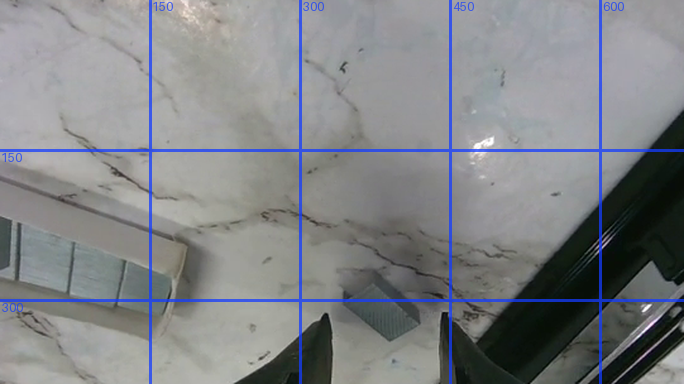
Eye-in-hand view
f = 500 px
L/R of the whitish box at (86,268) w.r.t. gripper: Left
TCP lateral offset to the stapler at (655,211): 7.0cm right
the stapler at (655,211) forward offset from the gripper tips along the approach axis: 1.0cm
